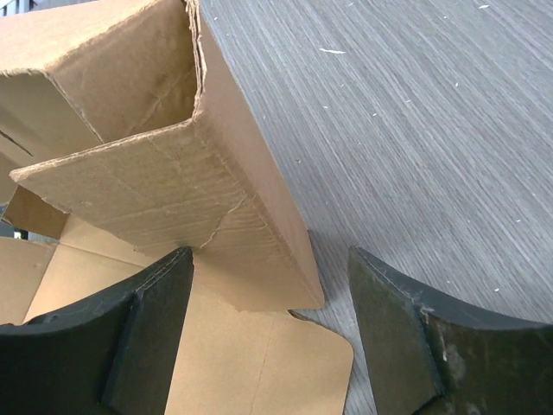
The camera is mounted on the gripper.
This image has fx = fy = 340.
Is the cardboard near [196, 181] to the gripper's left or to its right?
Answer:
left
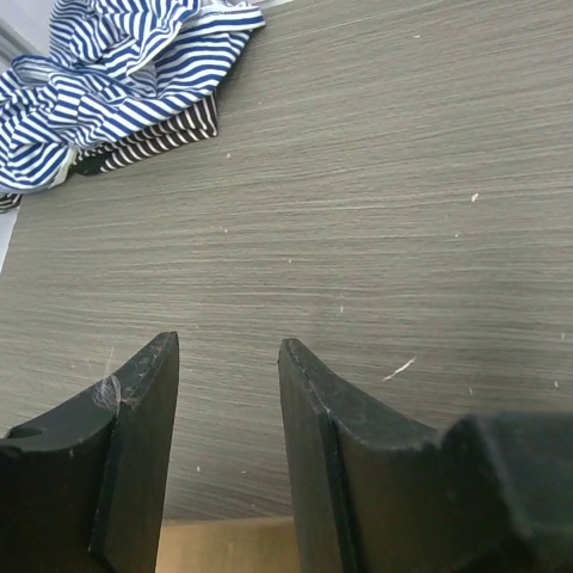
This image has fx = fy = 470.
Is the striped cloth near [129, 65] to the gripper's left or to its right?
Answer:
left
